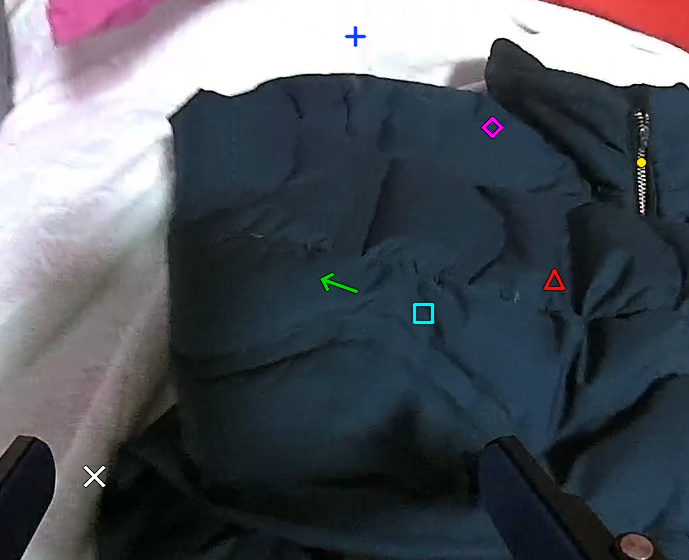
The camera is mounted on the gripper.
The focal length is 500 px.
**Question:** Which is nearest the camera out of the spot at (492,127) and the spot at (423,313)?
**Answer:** the spot at (423,313)

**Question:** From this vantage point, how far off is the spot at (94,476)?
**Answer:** around 15.2 cm

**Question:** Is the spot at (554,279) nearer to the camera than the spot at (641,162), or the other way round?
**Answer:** the spot at (554,279)

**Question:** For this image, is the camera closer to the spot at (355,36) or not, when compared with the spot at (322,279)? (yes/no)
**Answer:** no

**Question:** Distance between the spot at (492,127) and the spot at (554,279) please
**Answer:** around 11.8 cm

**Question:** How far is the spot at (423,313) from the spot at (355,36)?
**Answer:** around 25.8 cm

